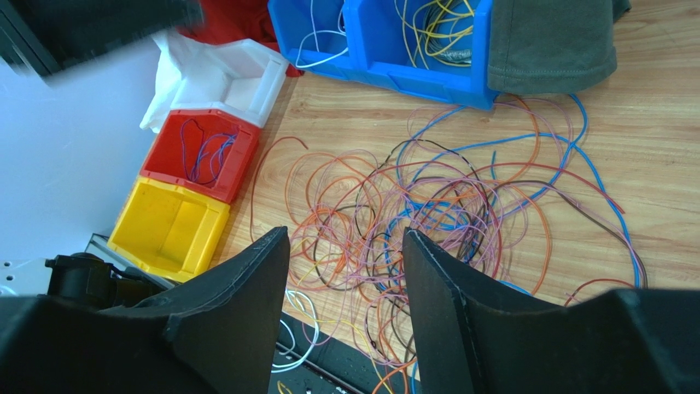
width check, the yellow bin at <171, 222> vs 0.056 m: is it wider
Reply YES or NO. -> YES
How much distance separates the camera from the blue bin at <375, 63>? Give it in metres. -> I'd estimate 0.396 m.
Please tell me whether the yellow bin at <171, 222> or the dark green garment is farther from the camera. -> The yellow bin is further away.
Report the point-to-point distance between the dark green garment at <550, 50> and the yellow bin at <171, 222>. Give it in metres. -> Roughly 0.589 m in a straight line.
